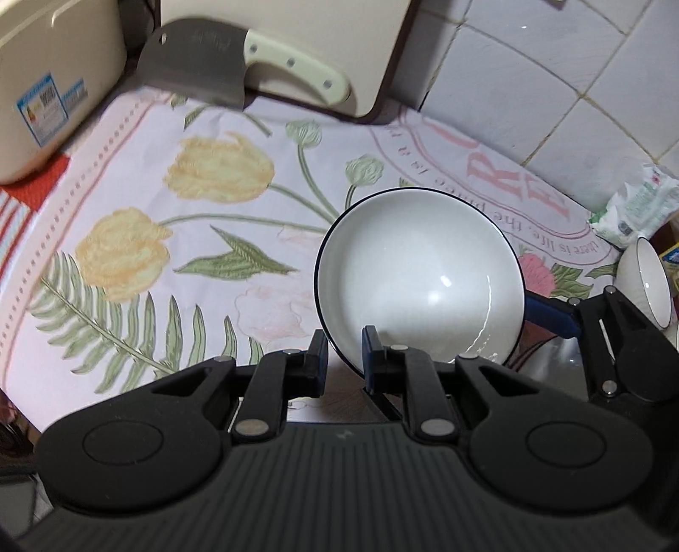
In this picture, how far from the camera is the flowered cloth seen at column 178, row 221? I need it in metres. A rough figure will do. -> ~0.23 metres
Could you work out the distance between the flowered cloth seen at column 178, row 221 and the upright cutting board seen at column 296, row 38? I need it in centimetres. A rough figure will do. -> ~20 centimetres
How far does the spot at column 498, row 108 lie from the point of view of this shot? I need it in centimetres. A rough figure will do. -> ~29 centimetres
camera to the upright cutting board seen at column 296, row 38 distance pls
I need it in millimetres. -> ~238 millimetres
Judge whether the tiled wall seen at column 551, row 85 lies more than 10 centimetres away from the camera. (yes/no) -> yes
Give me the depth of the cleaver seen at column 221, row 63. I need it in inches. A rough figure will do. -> ~10 inches
